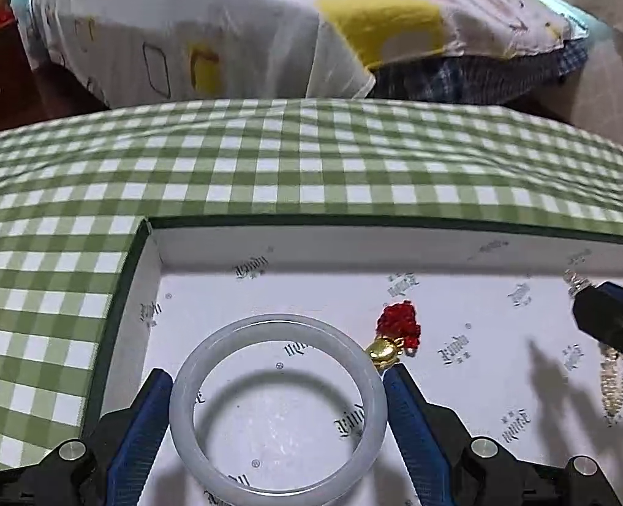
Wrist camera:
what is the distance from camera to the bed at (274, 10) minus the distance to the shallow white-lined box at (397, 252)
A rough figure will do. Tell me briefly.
173 millimeters farther.

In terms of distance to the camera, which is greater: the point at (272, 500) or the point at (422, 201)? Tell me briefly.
the point at (422, 201)

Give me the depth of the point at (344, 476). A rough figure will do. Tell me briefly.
96 millimeters.

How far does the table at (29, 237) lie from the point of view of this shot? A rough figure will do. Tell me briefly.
I'd say 198 millimeters.

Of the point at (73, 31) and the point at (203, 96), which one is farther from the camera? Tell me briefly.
The point at (73, 31) is more distant.

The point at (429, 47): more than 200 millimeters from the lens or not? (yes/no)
Yes.

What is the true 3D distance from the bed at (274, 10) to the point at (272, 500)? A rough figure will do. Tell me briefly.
It comes to 434 millimeters.

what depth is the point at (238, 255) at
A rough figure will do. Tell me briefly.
Close to 182 millimeters.

